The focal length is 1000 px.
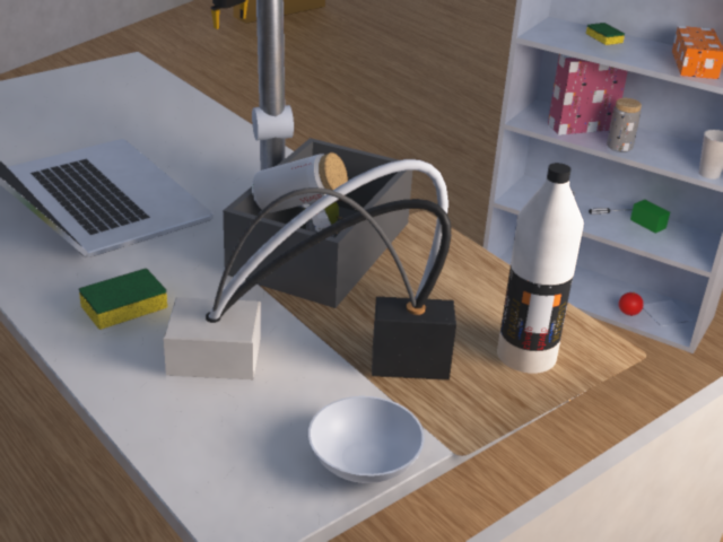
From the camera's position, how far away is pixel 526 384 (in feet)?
4.670

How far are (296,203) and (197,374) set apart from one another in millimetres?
339

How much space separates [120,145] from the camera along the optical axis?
6.448 feet

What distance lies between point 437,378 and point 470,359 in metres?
0.073

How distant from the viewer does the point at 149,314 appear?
152.0 centimetres

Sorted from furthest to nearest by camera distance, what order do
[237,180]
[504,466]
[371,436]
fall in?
[504,466], [237,180], [371,436]

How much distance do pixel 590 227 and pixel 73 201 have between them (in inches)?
57.95

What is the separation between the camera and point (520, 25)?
2.528m

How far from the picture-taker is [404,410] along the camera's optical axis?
51.10 inches

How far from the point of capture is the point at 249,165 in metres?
1.946

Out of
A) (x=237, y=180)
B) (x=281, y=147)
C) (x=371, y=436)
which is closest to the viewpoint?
(x=371, y=436)

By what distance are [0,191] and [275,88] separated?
54.8cm

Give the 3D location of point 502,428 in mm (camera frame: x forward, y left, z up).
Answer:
(1342, -189, -212)

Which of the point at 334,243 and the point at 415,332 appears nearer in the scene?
the point at 415,332

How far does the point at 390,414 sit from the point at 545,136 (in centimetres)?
148.7

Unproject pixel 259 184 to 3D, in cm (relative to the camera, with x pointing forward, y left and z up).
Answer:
(158.9, 16.3, 13.8)

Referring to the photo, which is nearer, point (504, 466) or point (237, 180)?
point (237, 180)

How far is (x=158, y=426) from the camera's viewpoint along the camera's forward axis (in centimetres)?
131.3

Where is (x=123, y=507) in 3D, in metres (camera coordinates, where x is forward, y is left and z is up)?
(2.122, 0.506, -0.504)

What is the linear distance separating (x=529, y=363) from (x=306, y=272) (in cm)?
36.8

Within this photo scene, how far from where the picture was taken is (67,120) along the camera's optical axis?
6.808 feet

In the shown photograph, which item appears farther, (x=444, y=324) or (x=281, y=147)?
(x=281, y=147)

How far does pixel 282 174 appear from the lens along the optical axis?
1569 mm
